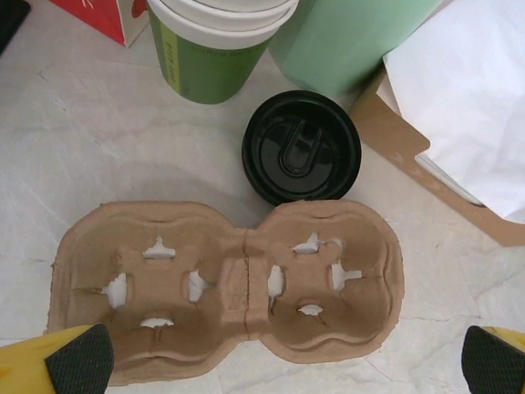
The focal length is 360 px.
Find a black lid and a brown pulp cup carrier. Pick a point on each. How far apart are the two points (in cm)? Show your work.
Black lid: at (301, 150), depth ≈ 28.2 cm
Brown pulp cup carrier: at (309, 283), depth ≈ 28.0 cm
Gap in the image plane ≈ 10.4 cm
Depth gap = 28.2 - 28.0 = 0.2 cm
Distance = sqrt(gap in the image plane^2 + depth gap^2) = sqrt(10.4^2 + 0.2^2) = 10.4 cm
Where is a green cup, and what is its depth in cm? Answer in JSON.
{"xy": [208, 63], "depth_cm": 21.0}
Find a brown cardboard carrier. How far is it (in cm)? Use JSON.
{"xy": [387, 134], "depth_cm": 29.6}
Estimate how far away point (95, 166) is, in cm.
25.1
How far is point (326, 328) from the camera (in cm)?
24.1
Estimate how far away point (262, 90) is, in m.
0.30
